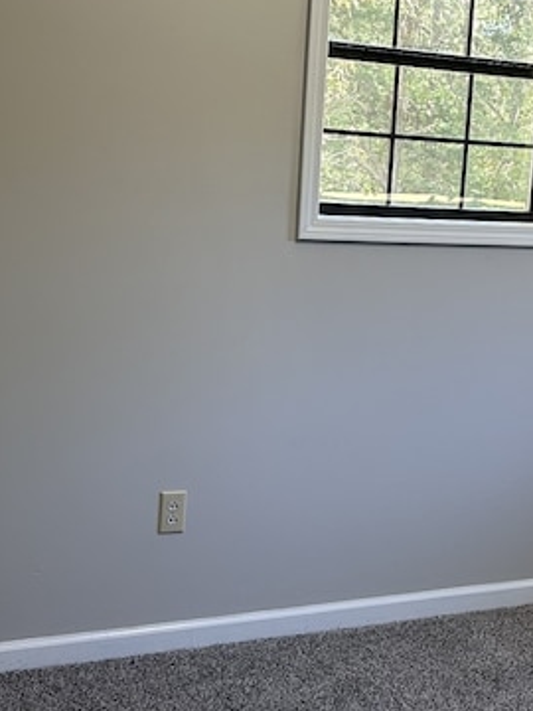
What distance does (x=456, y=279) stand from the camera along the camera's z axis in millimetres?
3520

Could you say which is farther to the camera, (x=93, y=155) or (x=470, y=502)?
(x=470, y=502)

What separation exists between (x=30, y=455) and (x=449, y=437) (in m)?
1.23

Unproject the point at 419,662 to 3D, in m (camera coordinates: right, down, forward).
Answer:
(0.43, 0.85, 3.31)

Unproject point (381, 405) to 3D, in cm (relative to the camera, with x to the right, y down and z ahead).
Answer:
(34, 15, 350)

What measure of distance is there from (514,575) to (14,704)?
1582 millimetres

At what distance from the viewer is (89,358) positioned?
3172 mm

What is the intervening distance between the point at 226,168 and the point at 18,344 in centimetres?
70

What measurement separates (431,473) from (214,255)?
95 cm

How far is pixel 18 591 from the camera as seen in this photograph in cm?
321

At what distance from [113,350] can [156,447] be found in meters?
0.29

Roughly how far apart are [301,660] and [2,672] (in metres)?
0.78

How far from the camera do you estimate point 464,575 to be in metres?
3.69

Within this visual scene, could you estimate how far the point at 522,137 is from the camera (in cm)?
360

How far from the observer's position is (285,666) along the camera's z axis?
327 cm

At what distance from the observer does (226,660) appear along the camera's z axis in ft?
10.8

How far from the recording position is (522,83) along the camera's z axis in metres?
3.57

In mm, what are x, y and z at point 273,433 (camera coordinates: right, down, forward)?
(23, 219, 3394)

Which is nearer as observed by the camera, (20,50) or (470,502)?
(20,50)

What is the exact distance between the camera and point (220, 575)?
340 cm
